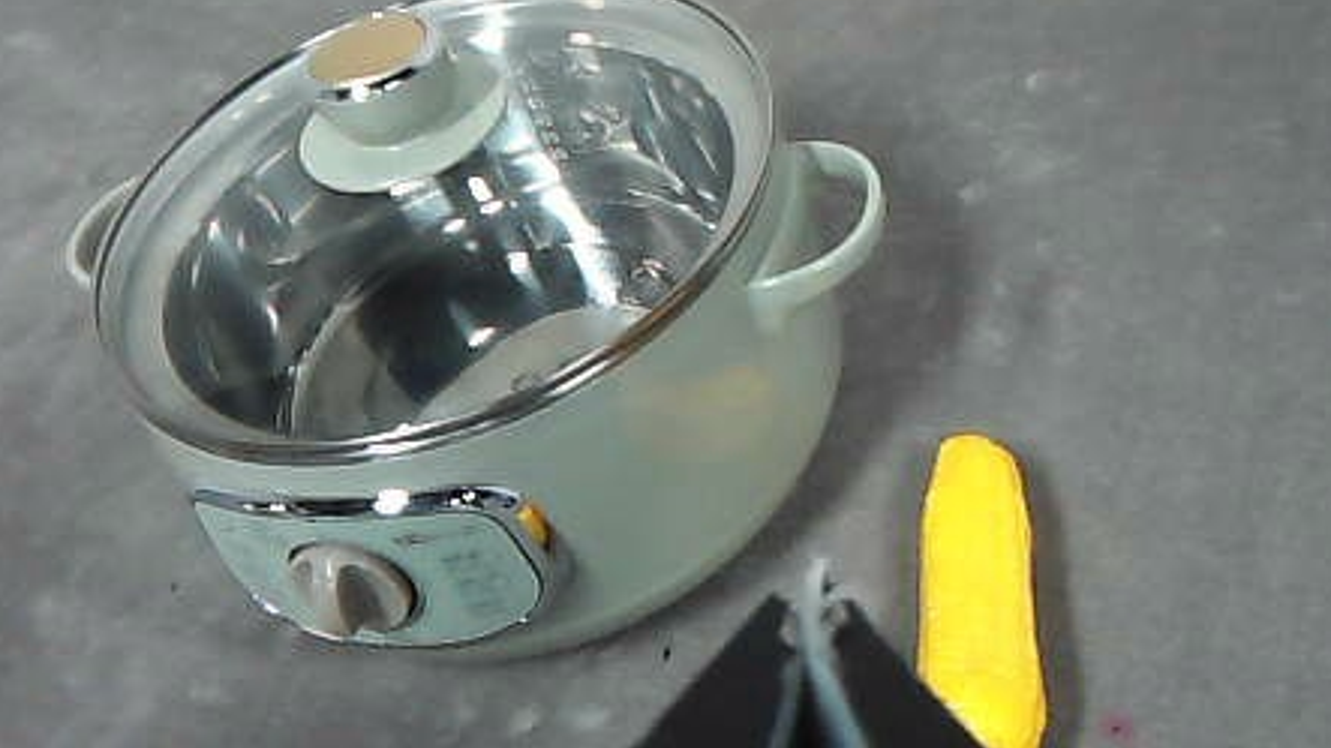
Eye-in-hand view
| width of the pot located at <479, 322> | 21.6cm |
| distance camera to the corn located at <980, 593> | 43.4cm |
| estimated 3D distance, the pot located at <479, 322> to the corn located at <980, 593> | 25.0cm |
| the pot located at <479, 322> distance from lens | 56.4cm |
